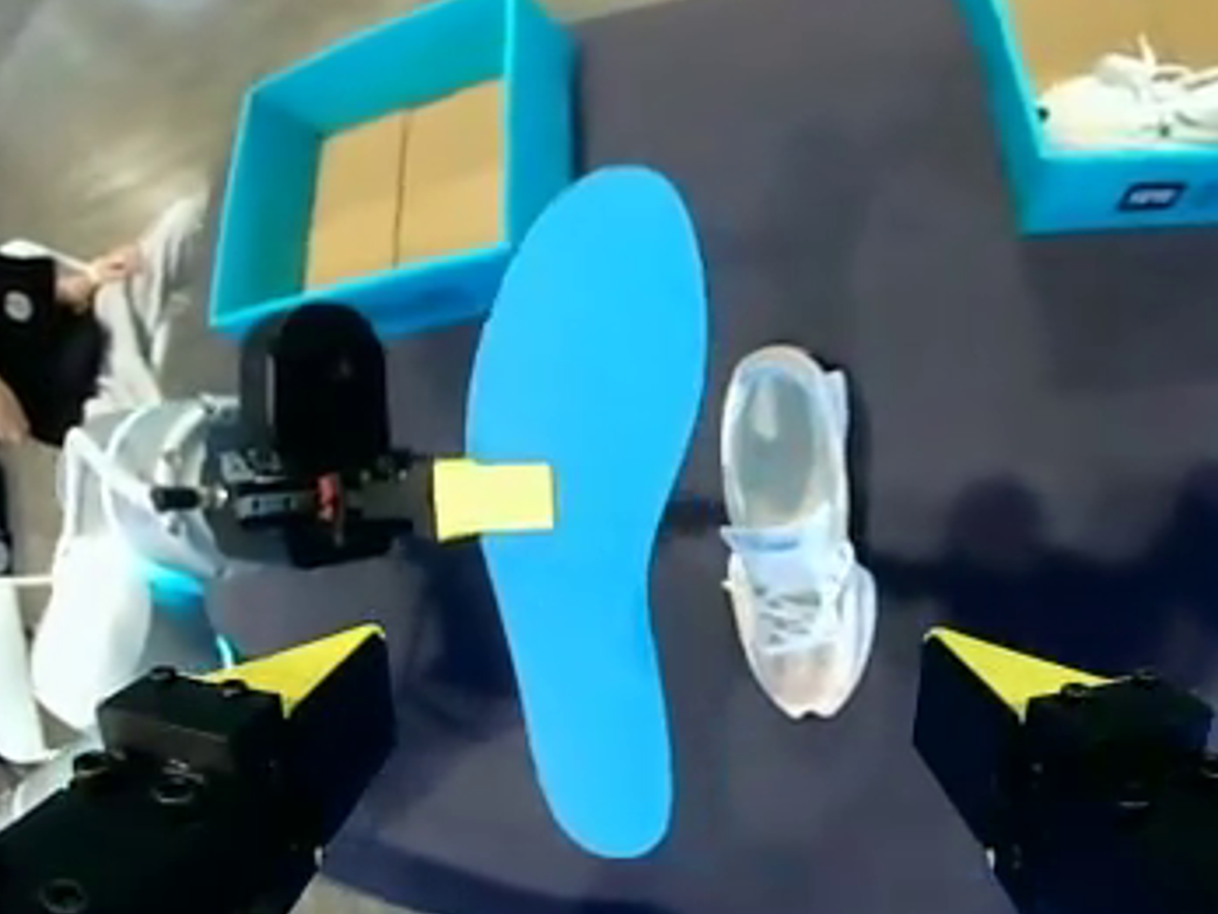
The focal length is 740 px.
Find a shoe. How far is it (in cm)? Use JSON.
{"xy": [792, 530], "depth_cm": 43.4}
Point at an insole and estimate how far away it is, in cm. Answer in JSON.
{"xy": [593, 495], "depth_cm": 24.3}
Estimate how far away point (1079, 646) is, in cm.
49.6
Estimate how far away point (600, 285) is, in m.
0.255
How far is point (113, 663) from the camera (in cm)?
28.3
